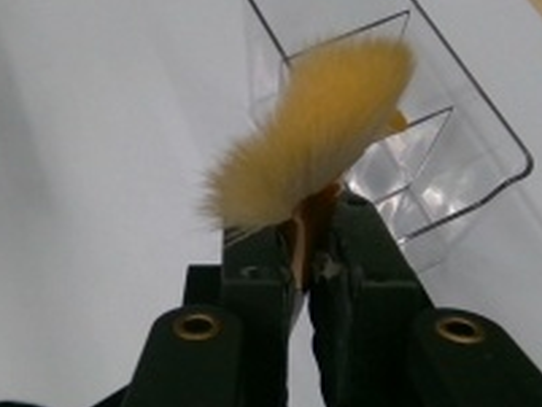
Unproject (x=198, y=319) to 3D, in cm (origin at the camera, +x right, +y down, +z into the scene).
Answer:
(-0.9, 1.4, 7.3)

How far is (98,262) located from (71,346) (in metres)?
0.044

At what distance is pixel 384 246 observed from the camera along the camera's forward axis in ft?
0.278

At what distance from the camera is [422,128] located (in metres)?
0.249

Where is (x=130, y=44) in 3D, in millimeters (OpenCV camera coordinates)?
(-87, -98, 355)

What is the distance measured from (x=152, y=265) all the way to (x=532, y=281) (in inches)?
7.59

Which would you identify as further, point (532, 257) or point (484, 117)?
point (532, 257)

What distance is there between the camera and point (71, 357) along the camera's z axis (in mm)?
284

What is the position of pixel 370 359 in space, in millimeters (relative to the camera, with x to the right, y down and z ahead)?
(13, 20, 77)

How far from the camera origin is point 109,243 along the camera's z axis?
0.307 meters

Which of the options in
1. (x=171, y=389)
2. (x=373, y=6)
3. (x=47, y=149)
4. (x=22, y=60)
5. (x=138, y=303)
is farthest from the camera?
(x=22, y=60)

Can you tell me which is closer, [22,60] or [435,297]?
[435,297]

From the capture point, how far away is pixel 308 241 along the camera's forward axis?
0.093 metres

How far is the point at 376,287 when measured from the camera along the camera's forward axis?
75mm

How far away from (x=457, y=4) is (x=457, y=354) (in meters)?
0.349

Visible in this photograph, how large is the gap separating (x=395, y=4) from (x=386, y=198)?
0.097m

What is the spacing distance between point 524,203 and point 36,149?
0.271 metres

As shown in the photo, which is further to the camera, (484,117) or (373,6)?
(373,6)

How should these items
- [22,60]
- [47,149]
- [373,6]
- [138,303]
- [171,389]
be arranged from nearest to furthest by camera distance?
1. [171,389]
2. [373,6]
3. [138,303]
4. [47,149]
5. [22,60]

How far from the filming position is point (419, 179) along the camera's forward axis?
0.297 meters

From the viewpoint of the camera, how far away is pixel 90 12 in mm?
364

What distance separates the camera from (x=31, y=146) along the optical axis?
0.327 meters
